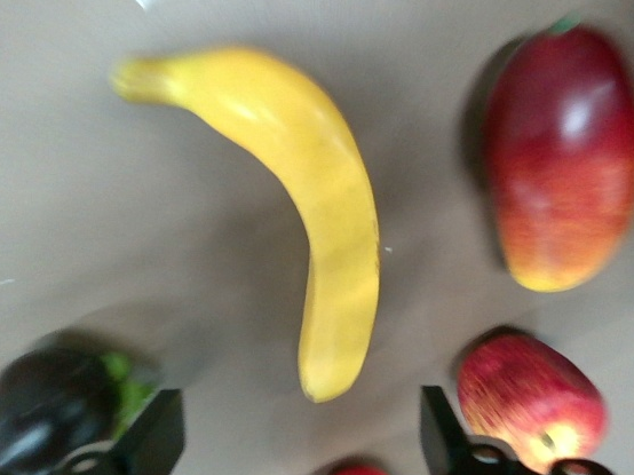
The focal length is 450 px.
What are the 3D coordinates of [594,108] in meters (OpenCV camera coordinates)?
(0.103, -0.048, 0.159)

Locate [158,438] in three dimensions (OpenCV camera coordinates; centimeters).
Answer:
(-4.7, 5.9, 13.2)

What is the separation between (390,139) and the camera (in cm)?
21.2

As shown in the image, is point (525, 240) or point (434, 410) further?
point (525, 240)

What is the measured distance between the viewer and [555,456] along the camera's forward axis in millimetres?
229

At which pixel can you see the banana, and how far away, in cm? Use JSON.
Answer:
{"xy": [294, 194], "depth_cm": 18.8}

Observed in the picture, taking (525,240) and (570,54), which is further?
(525,240)

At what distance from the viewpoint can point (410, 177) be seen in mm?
222

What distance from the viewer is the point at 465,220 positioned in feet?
0.77

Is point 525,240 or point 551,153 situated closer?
point 551,153

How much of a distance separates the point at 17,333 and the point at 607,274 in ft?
1.10

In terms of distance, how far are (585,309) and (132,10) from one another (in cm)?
29.5

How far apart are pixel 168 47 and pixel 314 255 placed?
0.11 m

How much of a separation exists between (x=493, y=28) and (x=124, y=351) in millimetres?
249

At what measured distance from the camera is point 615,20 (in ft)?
0.65

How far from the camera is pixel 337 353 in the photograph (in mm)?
224

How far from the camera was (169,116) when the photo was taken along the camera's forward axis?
197 millimetres

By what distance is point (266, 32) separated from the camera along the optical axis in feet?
0.61
